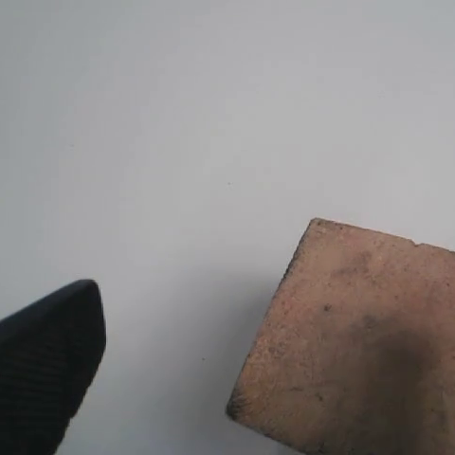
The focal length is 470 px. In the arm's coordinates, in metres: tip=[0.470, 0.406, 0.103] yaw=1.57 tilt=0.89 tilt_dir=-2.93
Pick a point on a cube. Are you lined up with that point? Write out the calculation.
Cube: at (371, 351)
Where the gripper would land if lowered straight down: (309, 360)
Error right in the picture ≈ 0.019 m
Error up in the picture ≈ 0.002 m
Picture right, in the arm's axes = (cos(yaw), sin(yaw)) = (cos(1.57), sin(1.57)) = (0.001, 1.000)
Picture up, in the arm's axes = (-sin(yaw), cos(yaw)) = (-1.000, 0.001)
Move = error right × picture right + error up × picture up = 0.019 × (0.001, 1.000) + 0.002 × (-1.000, 0.001) = (-0.002, 0.019) m
New position = tip + move = (0.470, 0.406) + (-0.002, 0.019) = (0.468, 0.425) m
Length of the move = √((-0.002)² + 0.019²) = 0.019 m
Lined up (within 0.02 m)? 0.019 < 0.02, so yes
